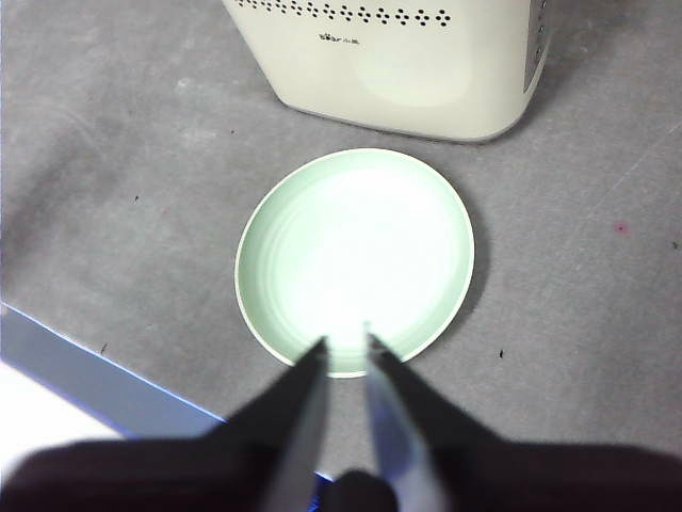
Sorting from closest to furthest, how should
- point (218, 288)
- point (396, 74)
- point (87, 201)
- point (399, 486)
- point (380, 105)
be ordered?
point (399, 486), point (396, 74), point (380, 105), point (218, 288), point (87, 201)

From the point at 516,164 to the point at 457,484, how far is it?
383 millimetres

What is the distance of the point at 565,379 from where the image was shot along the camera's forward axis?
0.335 meters

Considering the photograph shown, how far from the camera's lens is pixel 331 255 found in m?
0.414

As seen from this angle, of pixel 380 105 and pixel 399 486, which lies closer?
pixel 399 486

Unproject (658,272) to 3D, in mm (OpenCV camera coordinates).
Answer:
(221, 13, 346)

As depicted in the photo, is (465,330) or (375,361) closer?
(375,361)

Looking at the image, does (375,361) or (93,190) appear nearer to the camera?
(375,361)

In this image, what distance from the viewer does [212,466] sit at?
2.12 inches

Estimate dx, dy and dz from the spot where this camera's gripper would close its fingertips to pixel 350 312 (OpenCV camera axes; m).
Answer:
(0.001, 0.021, 0.257)

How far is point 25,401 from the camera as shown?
0.452 m

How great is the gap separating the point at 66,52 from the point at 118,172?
0.239 metres

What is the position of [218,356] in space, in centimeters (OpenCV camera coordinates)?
(-11.1, 8.7, 40.9)

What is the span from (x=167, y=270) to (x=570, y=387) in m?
0.355

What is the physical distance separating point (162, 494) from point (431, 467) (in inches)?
1.52

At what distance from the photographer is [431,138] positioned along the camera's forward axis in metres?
0.432

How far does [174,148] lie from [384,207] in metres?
0.247

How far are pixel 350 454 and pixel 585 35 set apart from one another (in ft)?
1.362

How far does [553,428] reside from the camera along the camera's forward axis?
0.325m

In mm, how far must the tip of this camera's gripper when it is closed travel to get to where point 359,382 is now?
249

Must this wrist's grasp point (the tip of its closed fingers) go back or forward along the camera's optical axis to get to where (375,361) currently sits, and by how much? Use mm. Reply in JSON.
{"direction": "back", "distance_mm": 20}

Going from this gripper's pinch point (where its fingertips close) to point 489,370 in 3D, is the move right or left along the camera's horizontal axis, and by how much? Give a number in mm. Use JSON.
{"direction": "right", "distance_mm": 102}

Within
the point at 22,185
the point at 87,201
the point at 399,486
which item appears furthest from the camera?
the point at 22,185

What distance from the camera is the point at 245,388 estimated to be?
39.3cm

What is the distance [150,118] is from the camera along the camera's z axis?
0.541 metres

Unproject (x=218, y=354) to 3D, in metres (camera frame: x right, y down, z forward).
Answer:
(-0.111, 0.085, 0.410)

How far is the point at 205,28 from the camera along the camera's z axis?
22.73 inches
